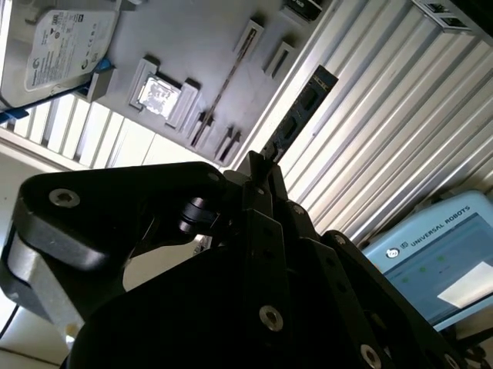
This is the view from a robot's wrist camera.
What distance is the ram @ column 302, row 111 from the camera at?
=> 5.4 inches
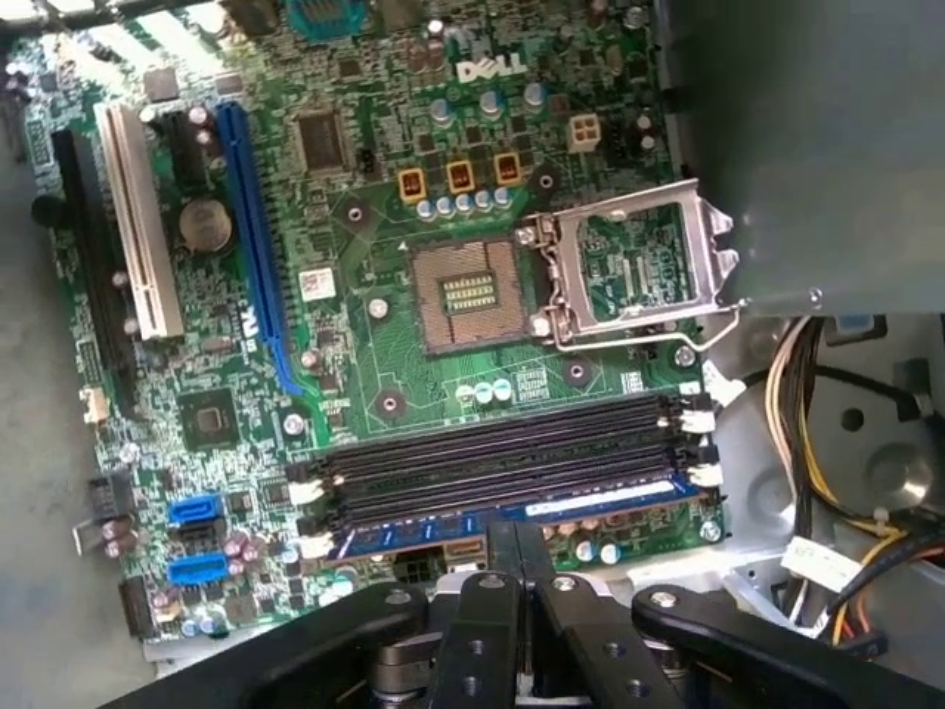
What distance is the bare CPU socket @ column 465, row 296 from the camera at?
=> 9.0 inches
